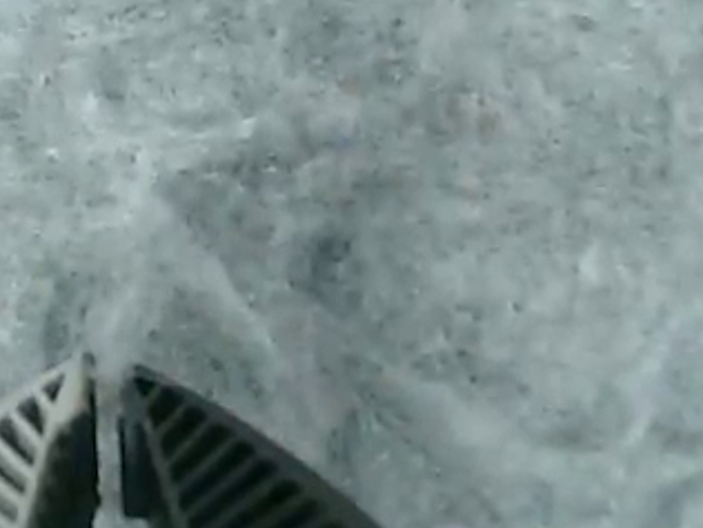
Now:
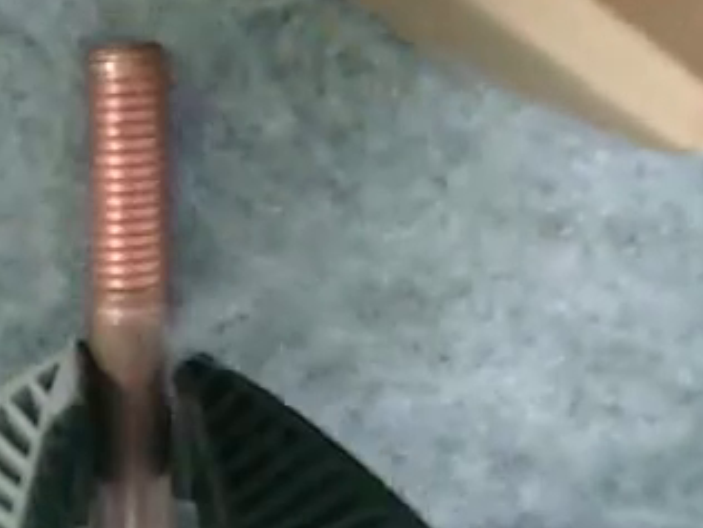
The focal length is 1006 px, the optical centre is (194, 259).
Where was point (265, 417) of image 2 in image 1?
on the gripper
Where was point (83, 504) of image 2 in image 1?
on the gripper
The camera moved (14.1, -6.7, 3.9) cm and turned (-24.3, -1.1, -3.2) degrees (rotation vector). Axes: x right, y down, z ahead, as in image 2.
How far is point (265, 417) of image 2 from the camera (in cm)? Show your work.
Same point in image 1: it moves with the camera, so can't triangulate
Depth by eye: about 11.5 cm
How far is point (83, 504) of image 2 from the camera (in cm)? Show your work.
Same point in image 1: it moves with the camera, so can't triangulate
Depth by eye: about 12.1 cm
